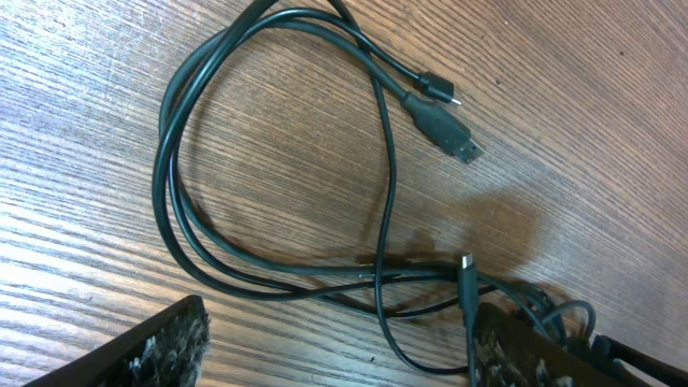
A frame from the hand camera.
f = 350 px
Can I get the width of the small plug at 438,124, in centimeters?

About 1.5 cm.

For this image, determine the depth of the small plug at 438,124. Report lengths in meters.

About 0.169 m.

